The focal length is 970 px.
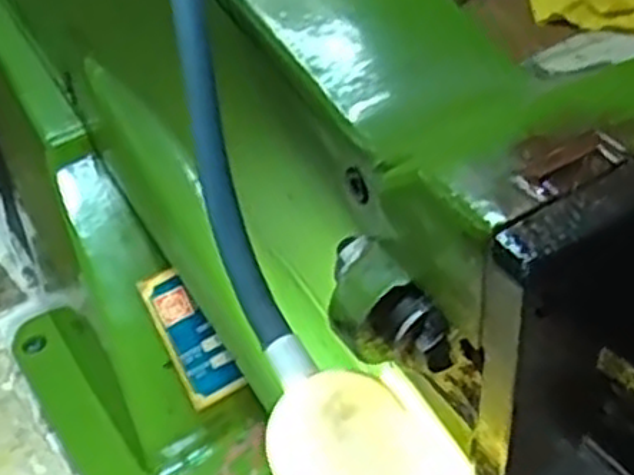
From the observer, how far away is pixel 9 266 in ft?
2.200

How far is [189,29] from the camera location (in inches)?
9.90

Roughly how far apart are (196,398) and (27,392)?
0.452 feet

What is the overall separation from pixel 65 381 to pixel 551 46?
495mm

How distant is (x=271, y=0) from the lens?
26.4 centimetres

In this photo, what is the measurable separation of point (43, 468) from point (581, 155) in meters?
0.445

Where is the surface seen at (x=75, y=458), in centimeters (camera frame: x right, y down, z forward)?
(-13.1, 12.1, 55.2)

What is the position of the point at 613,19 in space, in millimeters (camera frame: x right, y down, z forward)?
(254, -188, 814)

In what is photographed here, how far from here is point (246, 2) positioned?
10.45 inches

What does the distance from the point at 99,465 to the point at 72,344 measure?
0.078 meters

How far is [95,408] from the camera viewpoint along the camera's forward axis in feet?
1.837

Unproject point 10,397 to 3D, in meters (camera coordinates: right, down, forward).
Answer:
(-0.179, 0.094, 0.598)

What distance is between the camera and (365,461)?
0.220 meters

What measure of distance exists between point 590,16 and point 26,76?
1.707 ft

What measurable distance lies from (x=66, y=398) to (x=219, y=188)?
0.360 m

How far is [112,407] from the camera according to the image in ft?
1.825

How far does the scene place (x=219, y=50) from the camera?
0.284 meters

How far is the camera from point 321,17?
0.260 metres
